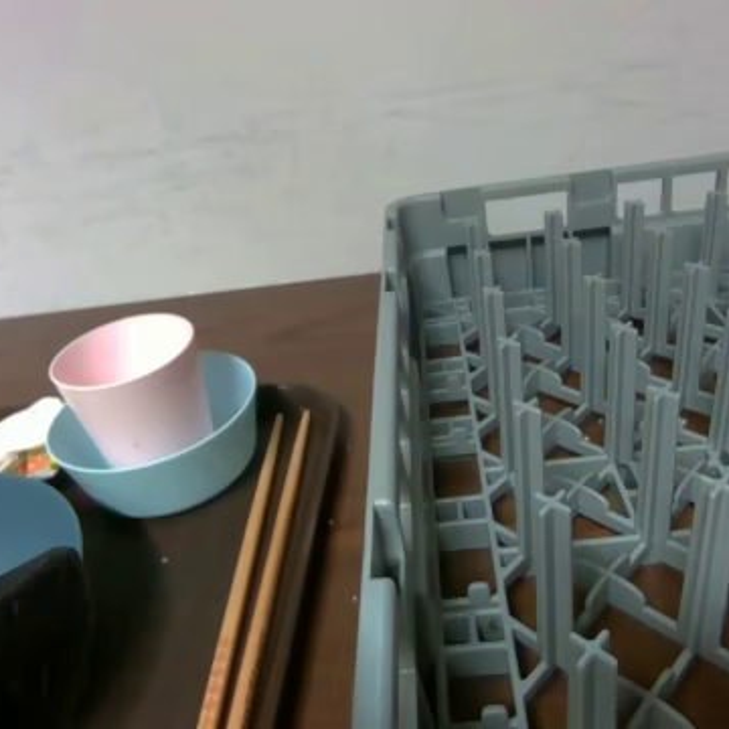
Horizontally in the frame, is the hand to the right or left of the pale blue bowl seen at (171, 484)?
Right
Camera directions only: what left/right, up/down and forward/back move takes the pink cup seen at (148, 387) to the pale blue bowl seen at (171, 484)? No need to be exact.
0 cm to the right, then 5 cm down, then 2 cm forward
